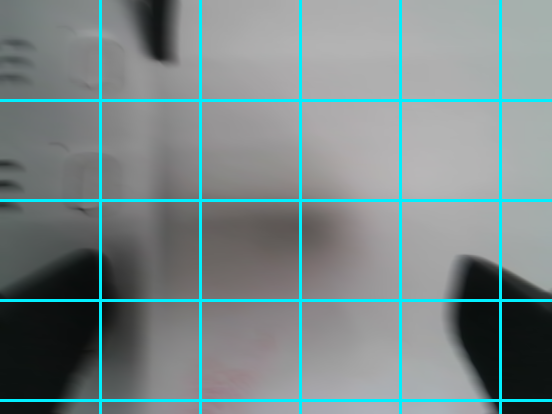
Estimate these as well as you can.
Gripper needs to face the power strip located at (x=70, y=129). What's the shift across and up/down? That's 61 millimeters left and 46 millimeters up.
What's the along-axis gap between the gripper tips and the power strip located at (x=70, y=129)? Estimated 24 millimeters.
